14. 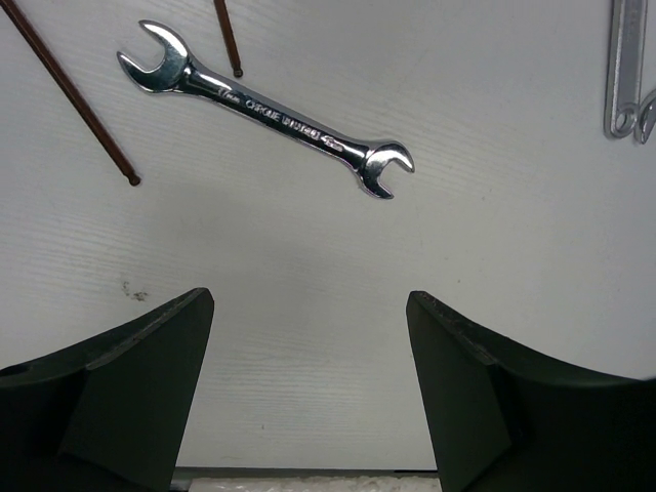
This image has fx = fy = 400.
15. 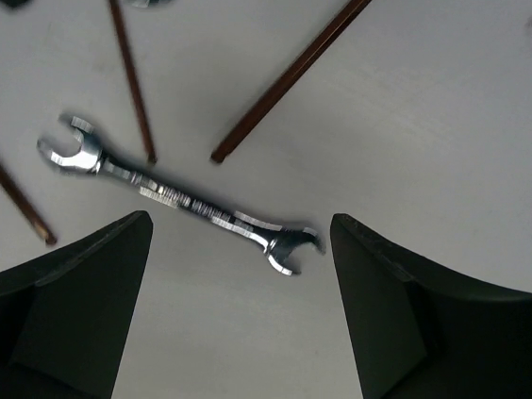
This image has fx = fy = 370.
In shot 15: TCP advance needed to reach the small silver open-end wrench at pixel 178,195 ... 5.1 centimeters
